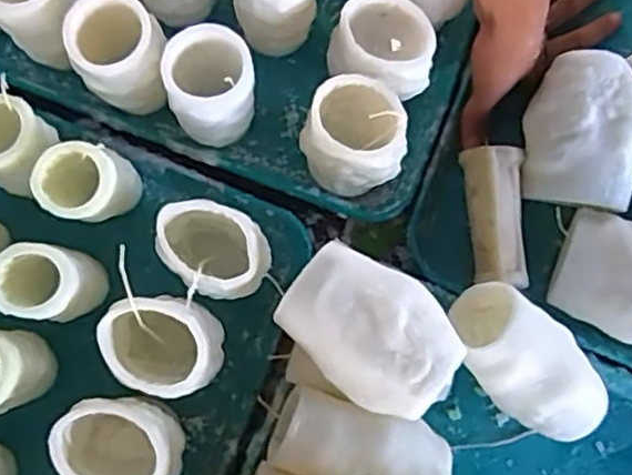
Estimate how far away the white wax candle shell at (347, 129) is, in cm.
52.0
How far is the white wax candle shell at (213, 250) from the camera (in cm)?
50.4
